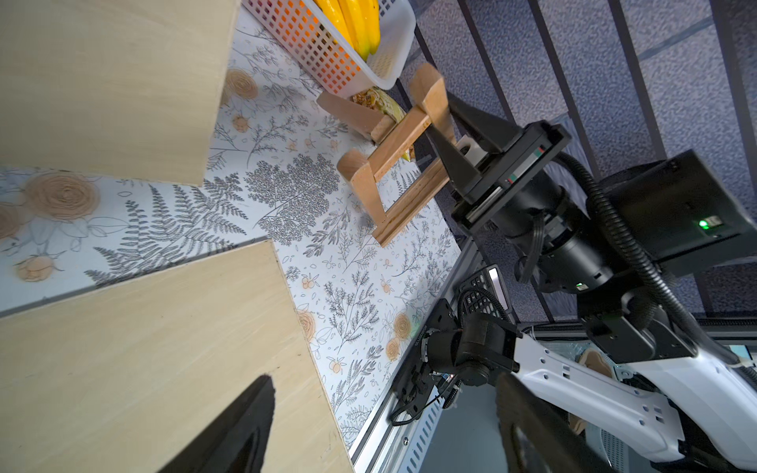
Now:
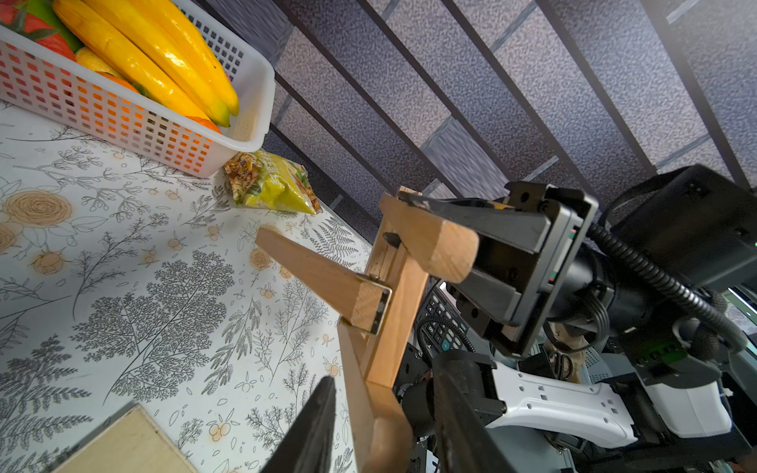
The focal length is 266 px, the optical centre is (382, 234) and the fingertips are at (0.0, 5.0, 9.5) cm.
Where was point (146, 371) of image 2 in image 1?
[276, 221]
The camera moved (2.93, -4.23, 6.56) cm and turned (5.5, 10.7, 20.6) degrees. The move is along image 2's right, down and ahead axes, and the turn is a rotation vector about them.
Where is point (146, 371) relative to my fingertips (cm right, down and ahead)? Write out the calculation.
In image 1: (276, 221)
Lens distortion: small
With the camera's turn undone = (276, 221) rotated by (-5.5, -10.7, -20.6) degrees = (220, 298)
Shift in x = 220 - 146 = 74 px
Pixels from centre = 220 - 382 = -162 px
Depth = (focal length × move right - pixels from centre × move ahead) / shift = (266 × 2.93 - (-162) × 6.56) / 74 = (779.38 - (-1062.72)) / 74 = 1842.1 / 74 = 24.9 cm
Right of the camera ≈ -22.2 cm
Down from the camera ≈ 11.9 cm
From the fingertips = (right, down, depth) - fingertips = (-22.2, 11.9, 24.9) - (0.0, 5.0, 9.5) = (-22.2, 6.9, 15.4) cm
Between the fingers? no
